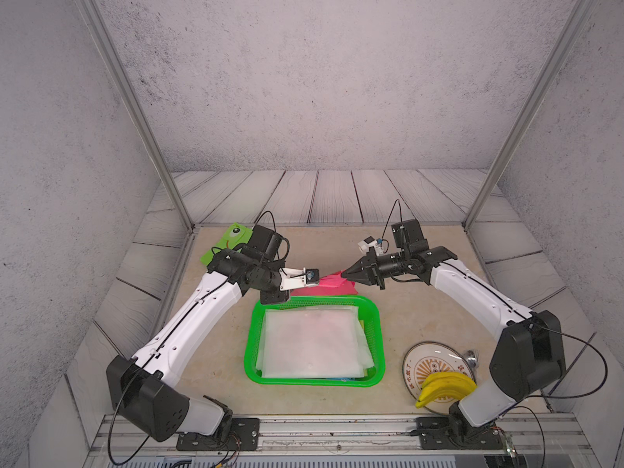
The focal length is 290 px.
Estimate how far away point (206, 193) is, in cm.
115.6
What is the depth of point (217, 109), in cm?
91.1
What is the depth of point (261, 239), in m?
0.59
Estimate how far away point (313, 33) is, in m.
0.77
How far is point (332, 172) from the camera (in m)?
1.09
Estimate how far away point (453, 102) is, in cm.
89.7
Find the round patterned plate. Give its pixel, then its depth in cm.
(423, 360), 86.5 cm
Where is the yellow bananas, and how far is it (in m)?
(439, 386), 0.753 m
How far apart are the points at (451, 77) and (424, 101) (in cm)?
9.0
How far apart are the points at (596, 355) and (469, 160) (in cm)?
78.9
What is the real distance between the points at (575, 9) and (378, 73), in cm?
47.8
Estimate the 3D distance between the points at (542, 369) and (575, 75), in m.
0.76
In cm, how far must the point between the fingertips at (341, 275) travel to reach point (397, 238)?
17.3
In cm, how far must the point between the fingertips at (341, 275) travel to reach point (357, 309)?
17.8
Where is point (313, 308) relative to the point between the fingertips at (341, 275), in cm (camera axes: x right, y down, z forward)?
-7.4, 11.3, 12.9
